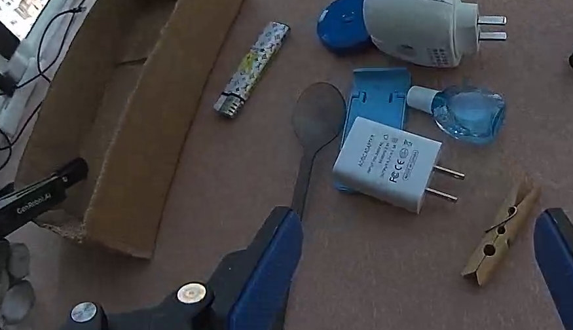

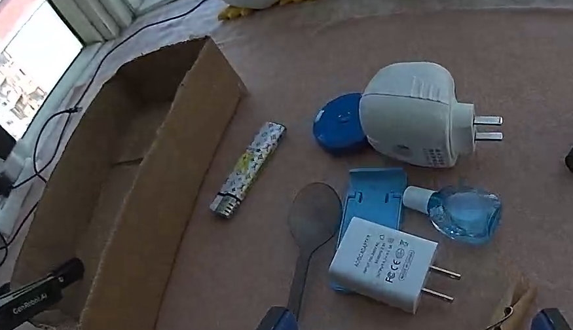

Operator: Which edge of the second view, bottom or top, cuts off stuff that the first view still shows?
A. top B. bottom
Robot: B. bottom
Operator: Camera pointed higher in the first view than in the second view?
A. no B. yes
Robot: A. no
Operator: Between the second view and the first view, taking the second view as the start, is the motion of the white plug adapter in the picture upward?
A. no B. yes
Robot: B. yes
